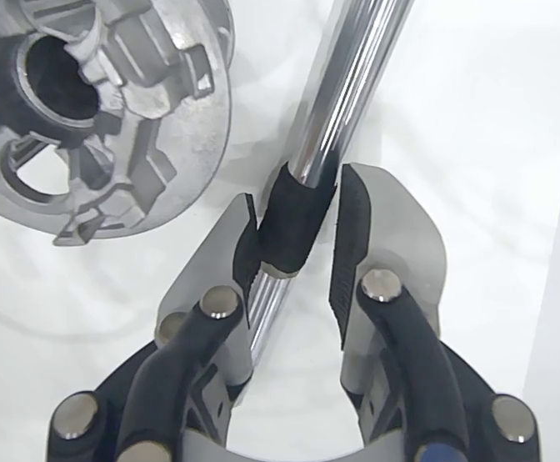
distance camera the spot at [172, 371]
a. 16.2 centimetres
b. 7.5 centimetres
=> b
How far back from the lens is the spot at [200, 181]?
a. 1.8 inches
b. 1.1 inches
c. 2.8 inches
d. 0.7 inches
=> c
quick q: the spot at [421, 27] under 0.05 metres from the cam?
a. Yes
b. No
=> b
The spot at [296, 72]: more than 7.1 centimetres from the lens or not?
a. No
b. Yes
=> b
